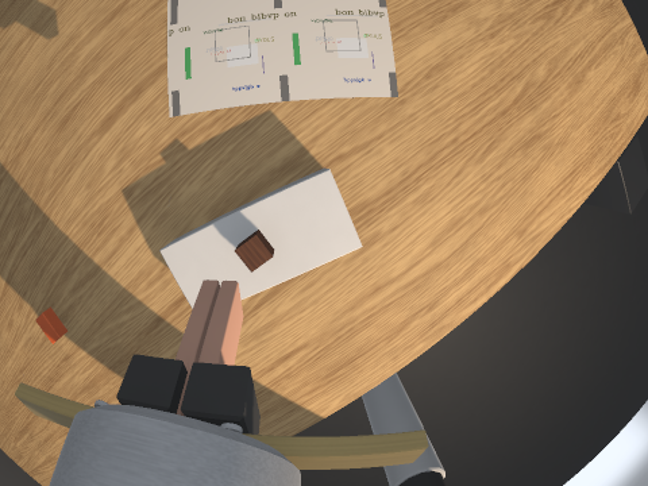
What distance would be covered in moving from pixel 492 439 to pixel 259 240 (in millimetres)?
2224

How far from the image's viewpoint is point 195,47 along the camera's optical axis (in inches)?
9.36

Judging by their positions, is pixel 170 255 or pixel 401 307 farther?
pixel 401 307

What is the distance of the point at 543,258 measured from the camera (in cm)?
132.1

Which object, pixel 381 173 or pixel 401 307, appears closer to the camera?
pixel 381 173

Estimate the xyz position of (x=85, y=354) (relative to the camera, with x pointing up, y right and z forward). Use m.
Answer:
(-0.137, -0.288, 0.297)

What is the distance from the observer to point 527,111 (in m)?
0.28

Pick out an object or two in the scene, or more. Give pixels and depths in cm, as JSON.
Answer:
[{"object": "block", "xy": [254, 250], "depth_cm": 22.6}, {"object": "box", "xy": [286, 223], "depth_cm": 24.5}]

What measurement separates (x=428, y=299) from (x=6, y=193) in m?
0.50

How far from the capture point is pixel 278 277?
25.5cm

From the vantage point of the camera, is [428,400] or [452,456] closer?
[428,400]

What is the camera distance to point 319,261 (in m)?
0.26

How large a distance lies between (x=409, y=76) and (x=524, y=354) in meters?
1.75

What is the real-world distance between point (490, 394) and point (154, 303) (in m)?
1.83

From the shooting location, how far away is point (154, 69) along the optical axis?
0.779ft

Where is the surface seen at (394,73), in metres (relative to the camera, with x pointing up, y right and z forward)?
(0.156, 0.067, 0.264)

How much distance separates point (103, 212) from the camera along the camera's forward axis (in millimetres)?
263

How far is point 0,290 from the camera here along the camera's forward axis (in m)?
0.26
